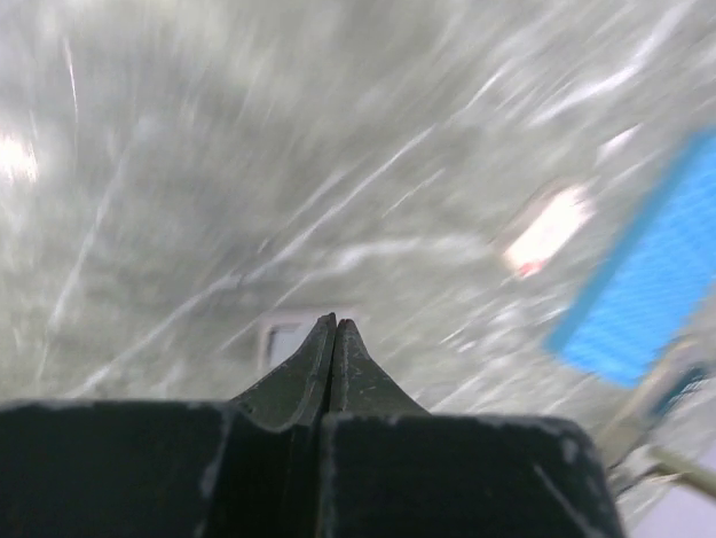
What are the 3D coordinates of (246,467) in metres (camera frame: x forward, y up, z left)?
(0.040, -0.018, 0.010)

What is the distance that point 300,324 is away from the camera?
23.8 centimetres

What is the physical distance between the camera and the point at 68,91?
15.4cm

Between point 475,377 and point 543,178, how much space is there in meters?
0.147

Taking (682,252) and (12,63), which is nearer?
(12,63)

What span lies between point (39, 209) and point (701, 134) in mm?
386

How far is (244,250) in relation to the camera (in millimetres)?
207

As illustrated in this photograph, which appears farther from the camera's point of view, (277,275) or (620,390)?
(620,390)

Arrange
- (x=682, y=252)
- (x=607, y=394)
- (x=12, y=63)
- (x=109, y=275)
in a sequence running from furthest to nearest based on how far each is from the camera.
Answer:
(x=607, y=394), (x=682, y=252), (x=109, y=275), (x=12, y=63)

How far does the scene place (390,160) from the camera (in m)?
0.218

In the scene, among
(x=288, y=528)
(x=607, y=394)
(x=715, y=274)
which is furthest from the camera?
(x=607, y=394)

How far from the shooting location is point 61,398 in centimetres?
20.0

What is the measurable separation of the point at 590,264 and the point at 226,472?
1.119ft

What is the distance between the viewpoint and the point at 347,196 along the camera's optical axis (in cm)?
21.7

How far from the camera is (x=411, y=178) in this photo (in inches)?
8.99

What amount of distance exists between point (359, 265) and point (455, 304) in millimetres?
79

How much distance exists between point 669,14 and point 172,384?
1.109ft

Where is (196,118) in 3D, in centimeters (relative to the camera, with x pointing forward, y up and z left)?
(17.4, 5.9, 6.3)

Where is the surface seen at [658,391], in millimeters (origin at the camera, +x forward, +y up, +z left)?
(441, -122, -299)

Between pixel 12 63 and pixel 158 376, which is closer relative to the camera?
pixel 12 63

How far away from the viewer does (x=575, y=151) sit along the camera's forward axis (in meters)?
0.269

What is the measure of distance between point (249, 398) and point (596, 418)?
17.99 inches

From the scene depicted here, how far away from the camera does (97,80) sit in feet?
0.511
